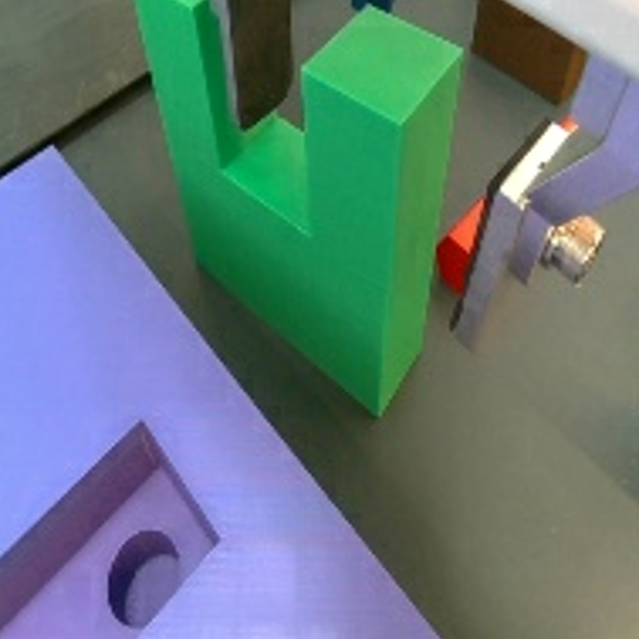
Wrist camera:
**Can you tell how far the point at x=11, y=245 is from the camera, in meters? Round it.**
Measured from the camera, the point at x=11, y=245 is 0.17 meters away.

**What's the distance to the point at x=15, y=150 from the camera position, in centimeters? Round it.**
The z-distance from the camera to the point at x=15, y=150 is 26 centimeters.

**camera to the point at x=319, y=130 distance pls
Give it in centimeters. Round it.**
The point at x=319, y=130 lies at roughly 14 centimeters from the camera.

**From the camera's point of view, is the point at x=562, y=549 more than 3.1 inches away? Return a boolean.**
true

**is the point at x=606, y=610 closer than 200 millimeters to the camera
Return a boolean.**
true

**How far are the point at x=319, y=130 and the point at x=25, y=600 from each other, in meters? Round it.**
Measured point to point, the point at x=319, y=130 and the point at x=25, y=600 are 0.12 meters apart.

